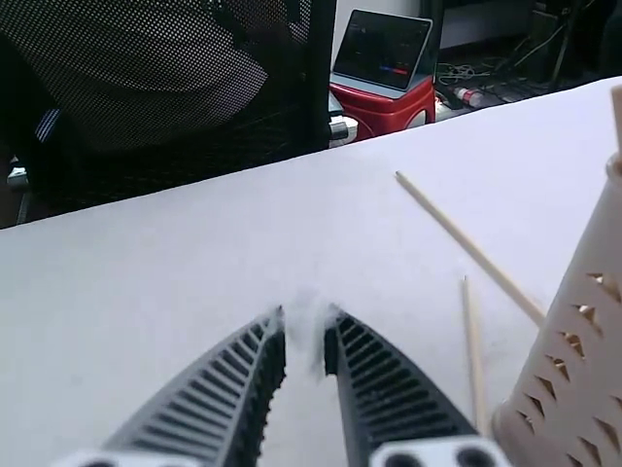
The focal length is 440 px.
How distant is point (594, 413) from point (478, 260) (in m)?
0.176

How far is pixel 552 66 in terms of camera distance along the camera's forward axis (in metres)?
2.276

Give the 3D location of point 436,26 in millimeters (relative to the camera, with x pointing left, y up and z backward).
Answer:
(-626, 1042, -2210)

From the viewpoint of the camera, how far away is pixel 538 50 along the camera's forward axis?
232.0 cm

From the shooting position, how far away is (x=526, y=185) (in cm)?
38.2

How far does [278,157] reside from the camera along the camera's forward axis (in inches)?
26.95

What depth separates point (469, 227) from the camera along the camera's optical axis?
347 millimetres

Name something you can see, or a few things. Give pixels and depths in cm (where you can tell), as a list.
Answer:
- red box (383,100): 122.5 cm
- mesh chair (146,67)

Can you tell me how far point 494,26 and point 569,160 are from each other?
2495 millimetres

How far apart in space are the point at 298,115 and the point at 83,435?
0.516m

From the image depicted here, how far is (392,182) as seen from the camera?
1.304 ft

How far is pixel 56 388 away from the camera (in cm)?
26.5

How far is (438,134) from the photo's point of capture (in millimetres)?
450

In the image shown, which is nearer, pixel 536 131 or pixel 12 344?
pixel 12 344

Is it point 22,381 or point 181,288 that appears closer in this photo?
point 22,381

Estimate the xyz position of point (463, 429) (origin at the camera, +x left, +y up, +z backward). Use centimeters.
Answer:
(-2.9, -3.8, -8.5)

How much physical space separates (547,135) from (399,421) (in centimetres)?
43.3

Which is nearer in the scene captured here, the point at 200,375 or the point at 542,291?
the point at 200,375
